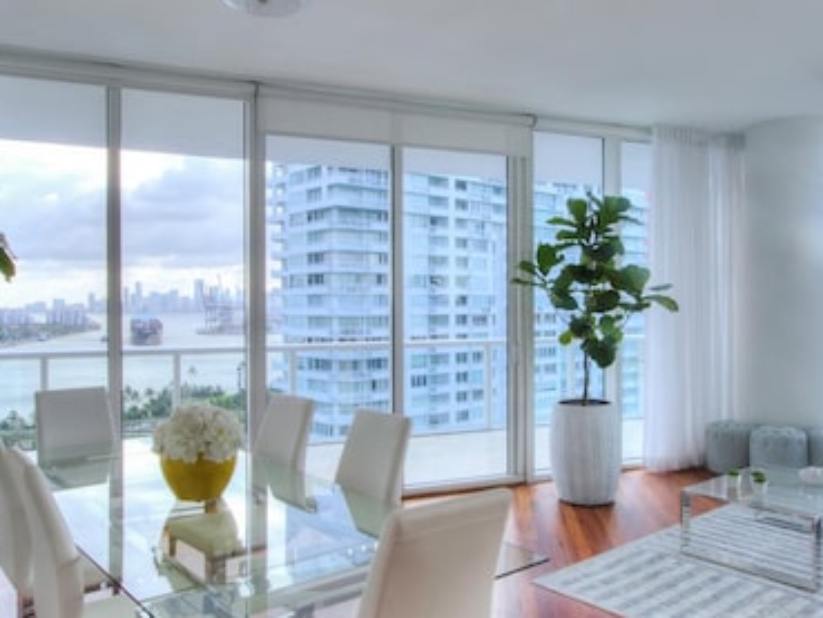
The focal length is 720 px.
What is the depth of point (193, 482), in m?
2.477
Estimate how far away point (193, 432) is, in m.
2.422
